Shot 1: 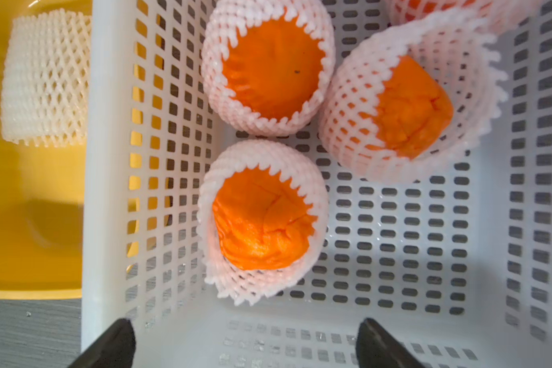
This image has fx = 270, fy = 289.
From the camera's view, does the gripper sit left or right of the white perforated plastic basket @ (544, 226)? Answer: Left.
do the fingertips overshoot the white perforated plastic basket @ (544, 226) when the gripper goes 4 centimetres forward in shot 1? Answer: No.
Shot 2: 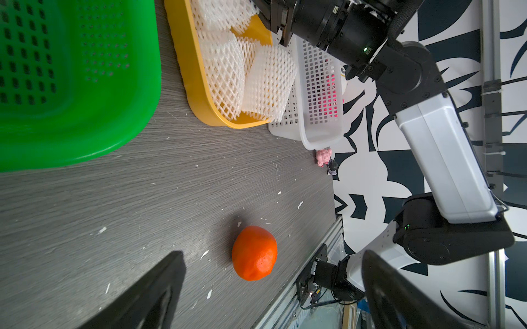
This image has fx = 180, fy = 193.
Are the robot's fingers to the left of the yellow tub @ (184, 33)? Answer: No.
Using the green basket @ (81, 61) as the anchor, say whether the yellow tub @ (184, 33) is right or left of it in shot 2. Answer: Right.
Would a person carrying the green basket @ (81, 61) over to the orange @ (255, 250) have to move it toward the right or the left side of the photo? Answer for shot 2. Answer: Right.
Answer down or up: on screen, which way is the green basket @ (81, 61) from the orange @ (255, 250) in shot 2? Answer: Up.
